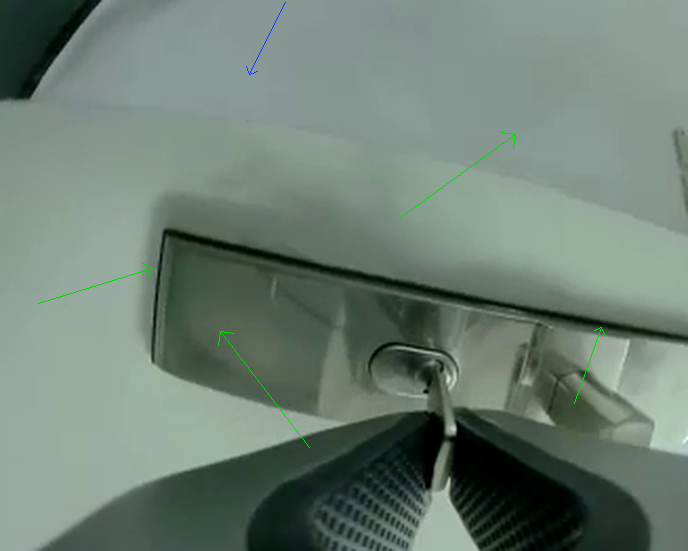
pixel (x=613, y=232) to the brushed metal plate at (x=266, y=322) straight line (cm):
17
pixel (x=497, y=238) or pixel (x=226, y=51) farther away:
pixel (x=226, y=51)
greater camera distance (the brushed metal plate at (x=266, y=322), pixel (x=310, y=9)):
pixel (x=310, y=9)
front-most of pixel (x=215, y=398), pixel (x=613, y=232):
pixel (x=613, y=232)
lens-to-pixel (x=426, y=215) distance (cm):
13
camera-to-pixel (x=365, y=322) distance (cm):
13
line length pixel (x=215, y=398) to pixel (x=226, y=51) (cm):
20
